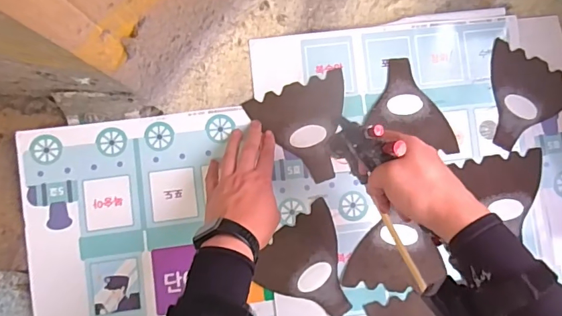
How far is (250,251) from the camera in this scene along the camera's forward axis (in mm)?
472

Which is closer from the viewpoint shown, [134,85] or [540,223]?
[134,85]

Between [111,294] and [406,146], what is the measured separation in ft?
1.42

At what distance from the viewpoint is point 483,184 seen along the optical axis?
1.940ft

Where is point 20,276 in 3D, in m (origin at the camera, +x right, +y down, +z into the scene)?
(-0.339, 0.152, 0.615)

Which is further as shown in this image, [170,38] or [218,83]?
[218,83]

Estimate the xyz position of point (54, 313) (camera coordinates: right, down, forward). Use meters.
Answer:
(-0.290, 0.198, 0.608)

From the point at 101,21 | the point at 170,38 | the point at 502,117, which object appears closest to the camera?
the point at 101,21

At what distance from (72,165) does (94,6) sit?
1.000 feet

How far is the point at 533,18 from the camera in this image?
590 mm

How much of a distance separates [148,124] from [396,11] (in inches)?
14.85

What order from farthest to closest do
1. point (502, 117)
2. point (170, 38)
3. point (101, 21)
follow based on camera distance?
point (502, 117) > point (170, 38) > point (101, 21)

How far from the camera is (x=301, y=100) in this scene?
599 mm

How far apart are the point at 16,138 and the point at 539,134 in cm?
69.8

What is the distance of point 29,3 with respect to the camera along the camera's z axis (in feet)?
1.00

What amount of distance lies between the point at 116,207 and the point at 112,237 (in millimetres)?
39

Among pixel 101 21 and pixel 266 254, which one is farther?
pixel 266 254

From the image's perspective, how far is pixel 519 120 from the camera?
584 millimetres

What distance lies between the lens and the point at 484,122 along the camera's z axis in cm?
59.1

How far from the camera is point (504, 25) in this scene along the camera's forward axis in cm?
58.6

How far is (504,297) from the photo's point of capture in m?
0.35

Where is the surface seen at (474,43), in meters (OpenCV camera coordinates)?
(0.267, -0.159, 0.587)

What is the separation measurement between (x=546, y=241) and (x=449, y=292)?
0.925 feet
